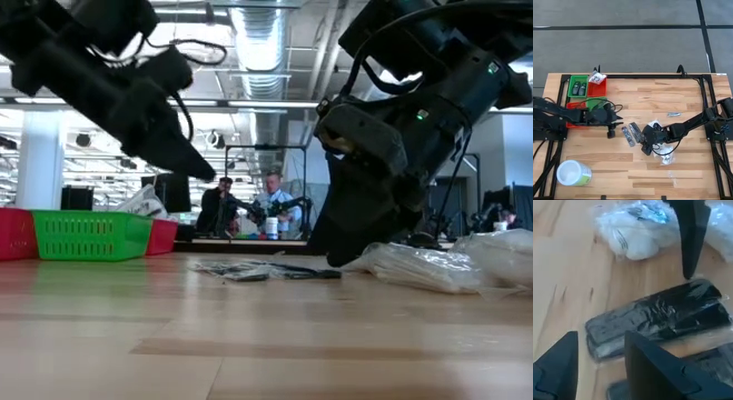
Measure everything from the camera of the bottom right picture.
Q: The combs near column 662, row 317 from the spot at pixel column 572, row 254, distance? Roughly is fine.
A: roughly 5 inches
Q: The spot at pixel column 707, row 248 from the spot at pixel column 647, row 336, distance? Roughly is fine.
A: roughly 5 inches
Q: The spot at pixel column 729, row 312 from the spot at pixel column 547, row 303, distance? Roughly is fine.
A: roughly 7 inches
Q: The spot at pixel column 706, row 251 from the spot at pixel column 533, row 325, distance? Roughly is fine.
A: roughly 8 inches
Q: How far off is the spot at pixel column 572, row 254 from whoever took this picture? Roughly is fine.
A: roughly 11 inches
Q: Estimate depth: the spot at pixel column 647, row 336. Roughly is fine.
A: roughly 9 inches
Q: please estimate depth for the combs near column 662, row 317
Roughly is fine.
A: roughly 9 inches
